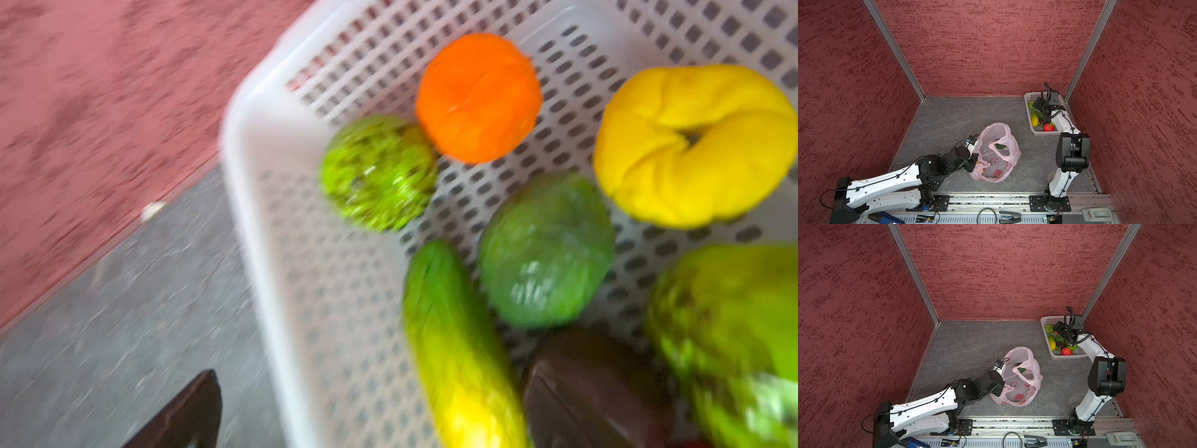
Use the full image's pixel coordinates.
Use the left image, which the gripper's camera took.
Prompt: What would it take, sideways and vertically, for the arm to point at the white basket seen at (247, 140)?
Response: 7.3 centimetres left; 1.4 centimetres up

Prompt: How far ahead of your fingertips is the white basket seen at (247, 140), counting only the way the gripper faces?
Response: 14.9 centimetres

